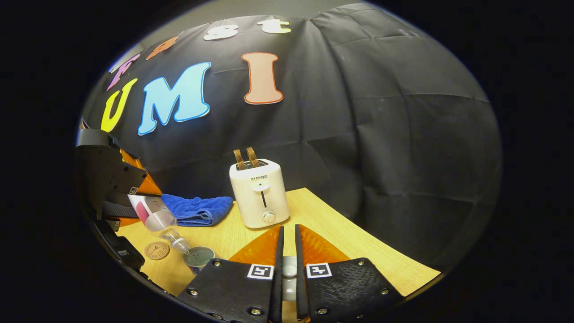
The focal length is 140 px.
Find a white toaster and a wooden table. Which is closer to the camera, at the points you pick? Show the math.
White toaster: pixel (260, 197), depth ≈ 31.4 cm
Wooden table: pixel (341, 242), depth ≈ 23.3 cm
Comparison: 23.3 < 31.4
Closer: wooden table
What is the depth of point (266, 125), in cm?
54.7
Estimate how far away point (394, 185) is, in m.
0.38
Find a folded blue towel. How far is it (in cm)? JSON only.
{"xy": [197, 210], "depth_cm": 37.9}
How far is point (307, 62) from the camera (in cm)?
52.2
